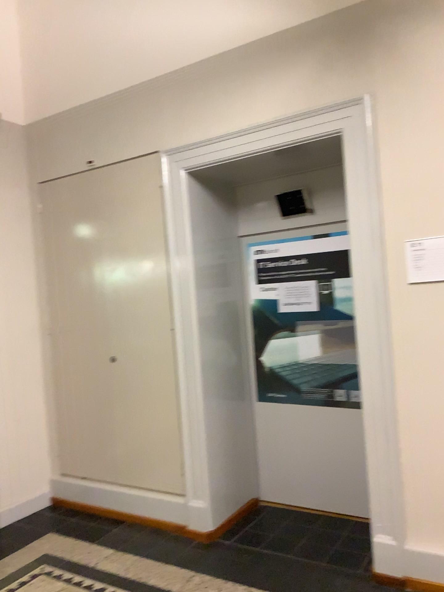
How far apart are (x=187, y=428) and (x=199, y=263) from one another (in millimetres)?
1071

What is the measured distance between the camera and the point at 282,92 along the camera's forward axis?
280 cm

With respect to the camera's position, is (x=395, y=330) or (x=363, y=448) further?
(x=363, y=448)

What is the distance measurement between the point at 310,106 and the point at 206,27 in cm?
91

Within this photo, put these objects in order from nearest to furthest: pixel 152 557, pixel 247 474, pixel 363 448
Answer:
pixel 152 557, pixel 363 448, pixel 247 474

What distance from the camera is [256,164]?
3158mm

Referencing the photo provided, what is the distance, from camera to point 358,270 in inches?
100

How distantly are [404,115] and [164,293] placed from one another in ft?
5.90

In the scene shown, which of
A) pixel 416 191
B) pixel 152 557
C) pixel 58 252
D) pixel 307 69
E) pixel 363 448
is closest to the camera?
pixel 416 191

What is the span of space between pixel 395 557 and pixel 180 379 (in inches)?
61.8

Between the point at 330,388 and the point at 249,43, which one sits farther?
the point at 330,388

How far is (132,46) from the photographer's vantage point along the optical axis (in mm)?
3389

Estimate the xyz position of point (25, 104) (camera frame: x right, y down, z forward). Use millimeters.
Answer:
(-1557, -1477, 3912)

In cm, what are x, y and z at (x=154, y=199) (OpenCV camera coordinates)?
(-45, -61, 332)

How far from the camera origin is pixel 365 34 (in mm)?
2561

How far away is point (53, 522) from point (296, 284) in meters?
2.41

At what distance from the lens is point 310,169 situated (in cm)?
329

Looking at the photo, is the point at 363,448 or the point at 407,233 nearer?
the point at 407,233

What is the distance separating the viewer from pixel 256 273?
3.61 metres

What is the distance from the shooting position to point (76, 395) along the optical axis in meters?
3.81

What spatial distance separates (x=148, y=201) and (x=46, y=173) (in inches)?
42.3

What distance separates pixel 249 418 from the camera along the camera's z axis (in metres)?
3.52

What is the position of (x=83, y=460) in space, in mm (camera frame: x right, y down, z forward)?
(-1057, 1310, 3773)
